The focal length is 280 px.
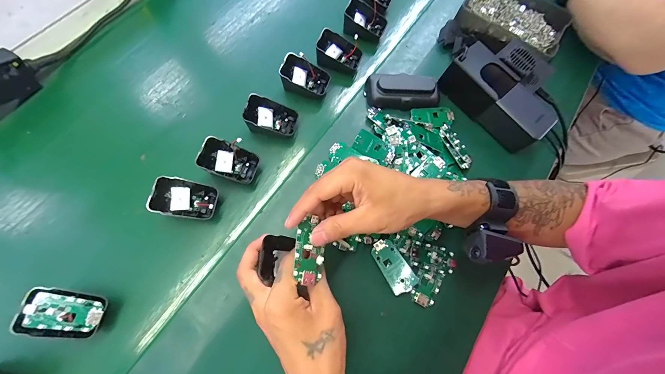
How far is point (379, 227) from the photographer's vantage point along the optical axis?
25.0 centimetres

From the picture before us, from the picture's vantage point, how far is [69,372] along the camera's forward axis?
29.3cm

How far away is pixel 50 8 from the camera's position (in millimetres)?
464

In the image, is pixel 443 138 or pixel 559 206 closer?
pixel 559 206

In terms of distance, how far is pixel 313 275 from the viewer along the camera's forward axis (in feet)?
0.845

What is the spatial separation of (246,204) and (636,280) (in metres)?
0.411

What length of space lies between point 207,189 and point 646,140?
2.766 feet

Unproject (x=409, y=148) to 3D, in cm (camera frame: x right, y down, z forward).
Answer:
(9.7, -4.9, 35.3)

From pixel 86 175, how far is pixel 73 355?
0.854 feet

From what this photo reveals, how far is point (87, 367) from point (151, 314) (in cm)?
7.0

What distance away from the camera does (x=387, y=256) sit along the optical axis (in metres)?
0.337

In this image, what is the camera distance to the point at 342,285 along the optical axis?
13.86 inches

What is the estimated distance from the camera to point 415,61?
1.472ft

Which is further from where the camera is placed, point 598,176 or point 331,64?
point 598,176

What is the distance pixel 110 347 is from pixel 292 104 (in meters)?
0.379

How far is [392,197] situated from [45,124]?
1.724 ft

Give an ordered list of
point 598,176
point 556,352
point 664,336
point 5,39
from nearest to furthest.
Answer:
point 664,336 < point 556,352 < point 5,39 < point 598,176

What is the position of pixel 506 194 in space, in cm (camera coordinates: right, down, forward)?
(17.8, 0.8, 28.7)

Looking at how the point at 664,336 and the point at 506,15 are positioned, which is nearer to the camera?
the point at 664,336

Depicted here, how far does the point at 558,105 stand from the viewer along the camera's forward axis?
420 millimetres

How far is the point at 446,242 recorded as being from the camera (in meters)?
0.355

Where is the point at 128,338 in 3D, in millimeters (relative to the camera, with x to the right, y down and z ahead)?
(-228, 169, 312)

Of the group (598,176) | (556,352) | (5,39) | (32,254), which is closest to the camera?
(556,352)
